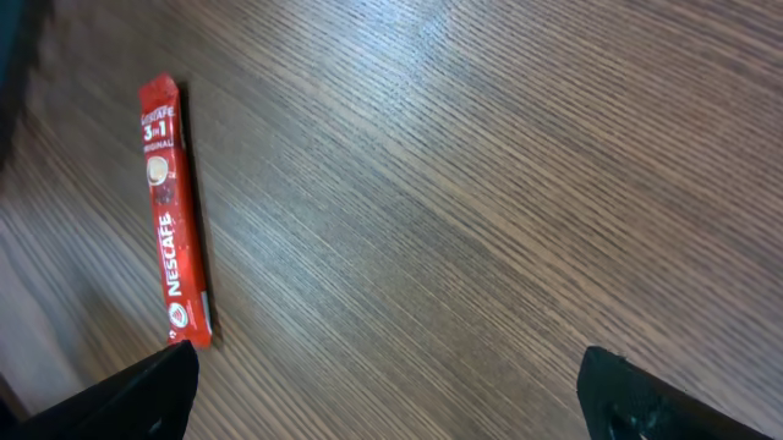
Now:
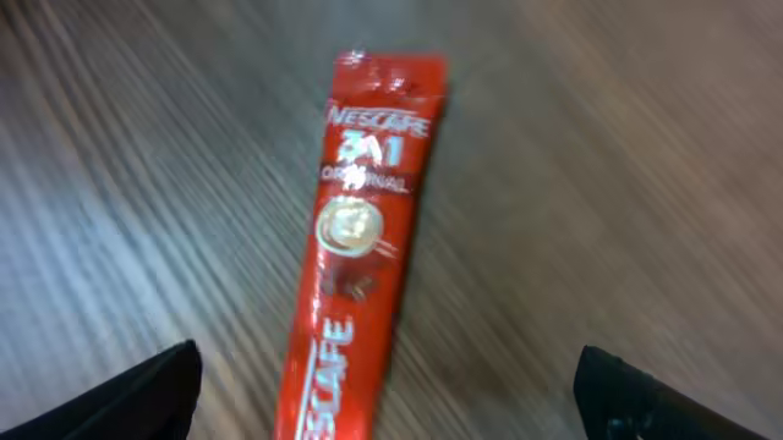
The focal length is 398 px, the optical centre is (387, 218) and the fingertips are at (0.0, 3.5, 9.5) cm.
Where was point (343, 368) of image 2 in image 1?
[171, 236]
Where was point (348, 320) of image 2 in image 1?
[167, 214]
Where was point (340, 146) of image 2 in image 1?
[145, 135]
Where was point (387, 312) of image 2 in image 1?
[183, 204]
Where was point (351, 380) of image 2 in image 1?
[176, 239]
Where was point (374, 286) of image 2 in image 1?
[173, 193]
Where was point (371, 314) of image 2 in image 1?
[175, 207]
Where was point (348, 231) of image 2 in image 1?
[156, 173]
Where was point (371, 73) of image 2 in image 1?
[150, 93]
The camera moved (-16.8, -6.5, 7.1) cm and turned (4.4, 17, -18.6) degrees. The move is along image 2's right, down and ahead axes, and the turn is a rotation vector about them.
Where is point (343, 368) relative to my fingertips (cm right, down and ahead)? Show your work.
Match in image 1: (171, 236)
Lens distortion: small
Without the rotation = (171, 236) rotated by (-4.4, -17, 18.6) degrees = (-13, 165)
Shift in x = -13 - 343 = -356 px
Pixels from centre = -13 - 387 = -400 px
Depth = (focal length · move right - pixels from centre · move ahead) / shift = (398 · (-16.8) - (-400) · 7.1) / (-356) = (-6686.4 - (-2840)) / (-356) = -3846.4 / (-356) = 10.8 cm
Right of the camera = (x - centre x) · depth / focal length = (343 - 387) · 10.8 / 398 = -1.2 cm
Down from the camera = (y - centre y) · depth / focal length = (368 - 218) · 10.8 / 398 = 4.1 cm
From the fingertips = (right, down, depth) - fingertips = (-1.2, 4.1, 10.8) - (0.0, 3.5, 9.5) = (-1.2, 0.6, 1.3) cm
Would the fingertips close on that exact spot? maybe
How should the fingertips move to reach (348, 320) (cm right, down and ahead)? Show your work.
Match in image 1: (167, 214)
Lens distortion: small
Without the rotation = (167, 214) rotated by (-4.4, -17, 18.6) degrees = (-8, 138)
Shift in x = -8 - 348 = -356 px
Pixels from centre = -8 - 387 = -395 px
Depth = (focal length · move right - pixels from centre · move ahead) / shift = (398 · (-16.8) - (-395) · 7.1) / (-356) = (-6686.4 - (-2804.5)) / (-356) = -3881.9 / (-356) = 10.9 cm
Right of the camera = (x - centre x) · depth / focal length = (348 - 387) · 10.9 / 398 = -1.1 cm
Down from the camera = (y - centre y) · depth / focal length = (320 - 218) · 10.9 / 398 = 2.8 cm
From the fingertips = (right, down, depth) - fingertips = (-1.1, 2.8, 10.9) - (0.0, 3.5, 9.5) = (-1.1, -0.7, 1.4) cm
Would the fingertips close on that exact spot? no
